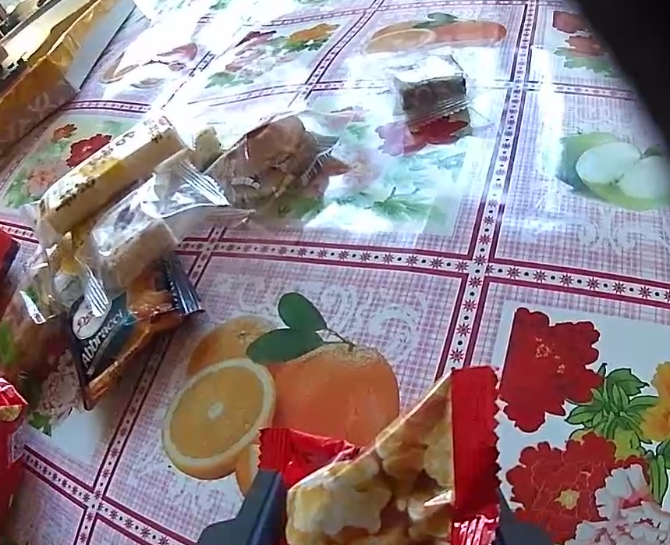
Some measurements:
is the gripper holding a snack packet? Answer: yes, it's holding one
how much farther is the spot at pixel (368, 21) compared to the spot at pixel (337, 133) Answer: roughly 8.4 cm
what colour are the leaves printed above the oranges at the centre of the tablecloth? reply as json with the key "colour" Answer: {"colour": "green"}
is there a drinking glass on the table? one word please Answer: no
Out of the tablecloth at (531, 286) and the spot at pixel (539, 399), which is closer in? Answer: the spot at pixel (539, 399)
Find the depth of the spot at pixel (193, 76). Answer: roughly 34.3 cm
